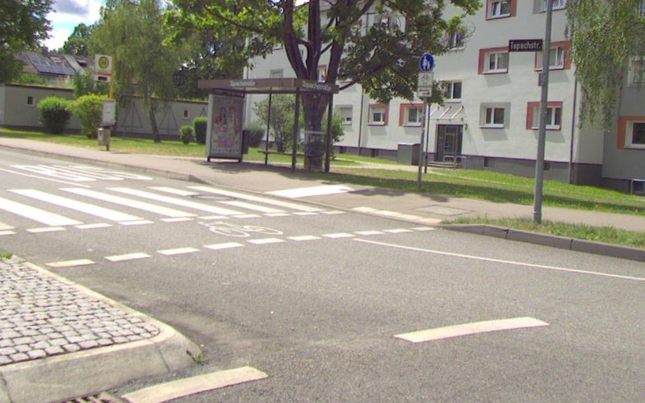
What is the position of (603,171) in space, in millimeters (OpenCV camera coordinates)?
(12966, -1386, 34879)

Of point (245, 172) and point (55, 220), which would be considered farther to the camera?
point (245, 172)

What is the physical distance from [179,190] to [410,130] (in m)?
30.2

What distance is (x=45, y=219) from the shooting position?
9807mm

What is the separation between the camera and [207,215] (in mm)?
11050

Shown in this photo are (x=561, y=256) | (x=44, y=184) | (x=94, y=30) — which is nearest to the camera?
(x=561, y=256)

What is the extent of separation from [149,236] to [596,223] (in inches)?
270

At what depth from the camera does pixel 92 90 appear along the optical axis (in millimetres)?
39790

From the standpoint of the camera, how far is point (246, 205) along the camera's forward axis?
12.8m

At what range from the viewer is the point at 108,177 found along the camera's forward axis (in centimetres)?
1604

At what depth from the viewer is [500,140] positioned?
3787cm

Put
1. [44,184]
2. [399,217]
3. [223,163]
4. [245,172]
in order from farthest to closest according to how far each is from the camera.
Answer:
[223,163] > [245,172] > [44,184] > [399,217]

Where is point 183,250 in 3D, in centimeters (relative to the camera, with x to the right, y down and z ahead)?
(-160, 53, 827)

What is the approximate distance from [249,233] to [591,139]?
29.4 meters

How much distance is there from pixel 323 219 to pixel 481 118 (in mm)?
28872

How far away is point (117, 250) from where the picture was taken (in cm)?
815

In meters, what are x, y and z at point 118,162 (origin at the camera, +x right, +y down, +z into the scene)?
(-5.62, -1.03, 19.56)

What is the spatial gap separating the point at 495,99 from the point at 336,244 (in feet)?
100

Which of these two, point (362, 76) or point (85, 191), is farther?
point (362, 76)

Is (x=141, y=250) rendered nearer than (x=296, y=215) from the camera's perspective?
Yes

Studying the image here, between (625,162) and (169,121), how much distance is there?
33.3m

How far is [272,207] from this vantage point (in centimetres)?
1269

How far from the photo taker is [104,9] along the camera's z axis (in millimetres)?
48511
